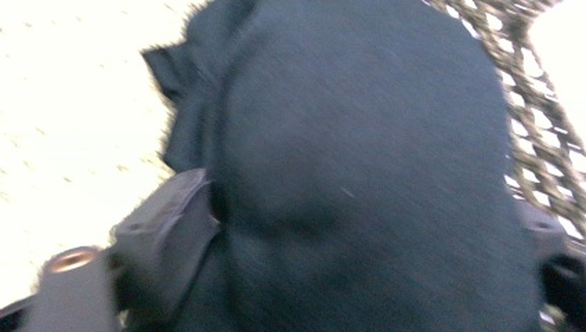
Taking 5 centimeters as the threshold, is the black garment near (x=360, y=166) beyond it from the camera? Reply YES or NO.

YES

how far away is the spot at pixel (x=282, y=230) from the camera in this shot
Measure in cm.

7.1 centimeters

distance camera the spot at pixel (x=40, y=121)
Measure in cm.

12.4 centimeters

